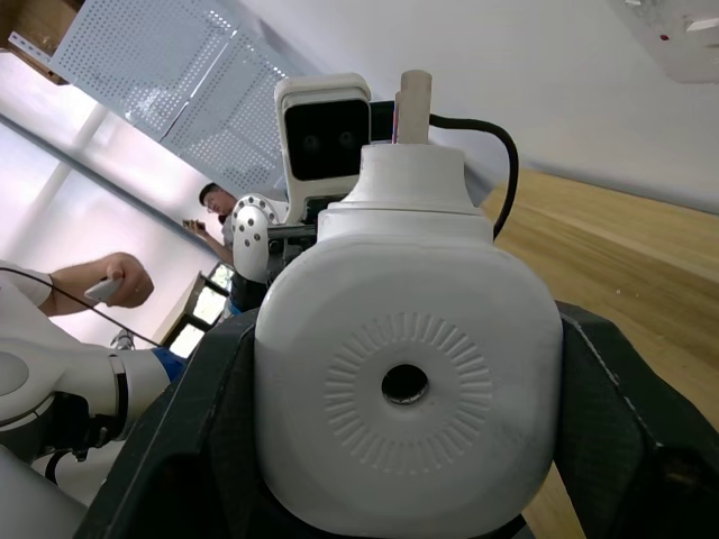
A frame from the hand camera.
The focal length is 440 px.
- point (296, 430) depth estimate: 8 centimetres.
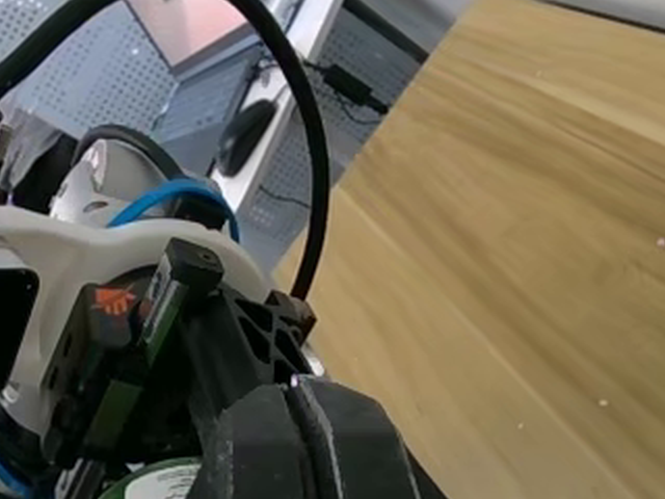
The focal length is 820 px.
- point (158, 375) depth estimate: 18 centimetres.
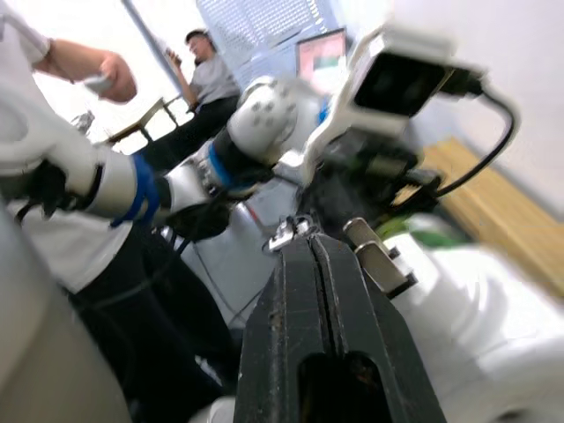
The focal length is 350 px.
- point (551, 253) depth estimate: 38 centimetres.
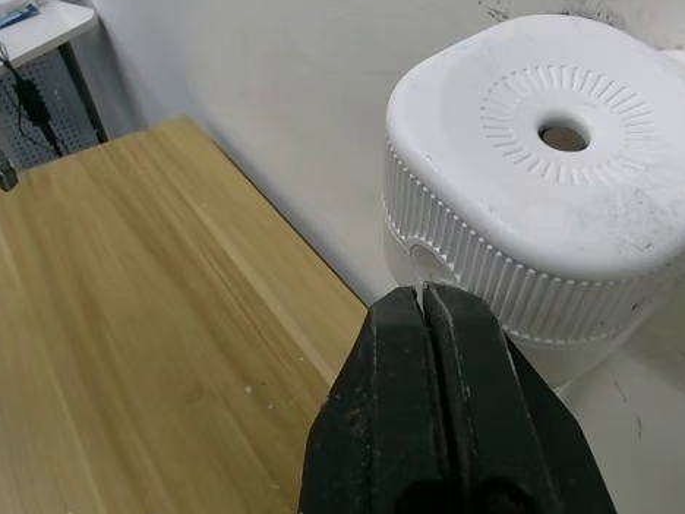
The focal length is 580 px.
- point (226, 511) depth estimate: 30 centimetres.
